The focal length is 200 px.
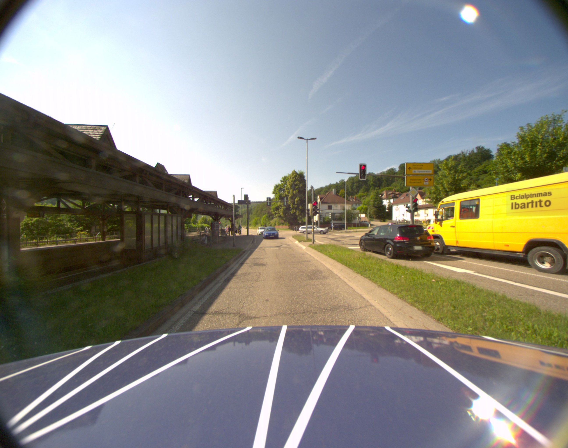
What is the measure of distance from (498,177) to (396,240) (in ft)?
44.6

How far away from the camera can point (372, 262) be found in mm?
7411

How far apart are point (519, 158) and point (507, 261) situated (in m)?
10.7

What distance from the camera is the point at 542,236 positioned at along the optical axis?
5590 millimetres

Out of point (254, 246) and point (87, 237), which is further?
point (87, 237)

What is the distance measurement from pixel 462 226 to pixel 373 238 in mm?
3314

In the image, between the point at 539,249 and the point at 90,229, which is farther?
the point at 90,229

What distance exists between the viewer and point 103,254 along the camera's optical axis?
14.1 metres

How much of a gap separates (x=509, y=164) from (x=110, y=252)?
2899 cm

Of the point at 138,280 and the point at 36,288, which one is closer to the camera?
the point at 36,288

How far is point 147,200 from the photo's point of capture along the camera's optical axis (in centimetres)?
791

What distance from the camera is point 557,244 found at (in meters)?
5.29

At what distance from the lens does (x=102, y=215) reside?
23.9 meters

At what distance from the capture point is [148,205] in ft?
33.1

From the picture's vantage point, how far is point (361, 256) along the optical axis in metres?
8.49

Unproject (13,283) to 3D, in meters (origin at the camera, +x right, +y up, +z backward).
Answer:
(-4.38, -0.93, -3.22)

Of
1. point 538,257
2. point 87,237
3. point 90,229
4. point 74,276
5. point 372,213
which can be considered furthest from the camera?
point 372,213

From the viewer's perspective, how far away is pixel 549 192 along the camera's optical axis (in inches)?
216

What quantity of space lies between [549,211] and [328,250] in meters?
7.08

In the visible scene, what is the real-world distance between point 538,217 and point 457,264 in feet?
8.48

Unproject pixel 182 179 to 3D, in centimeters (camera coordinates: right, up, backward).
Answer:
(-1008, 464, -1962)

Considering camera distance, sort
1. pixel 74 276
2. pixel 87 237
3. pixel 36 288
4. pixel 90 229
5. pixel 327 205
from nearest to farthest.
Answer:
1. pixel 36 288
2. pixel 74 276
3. pixel 87 237
4. pixel 90 229
5. pixel 327 205

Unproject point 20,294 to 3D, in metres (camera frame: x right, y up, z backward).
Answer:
(-4.30, -1.11, -3.25)
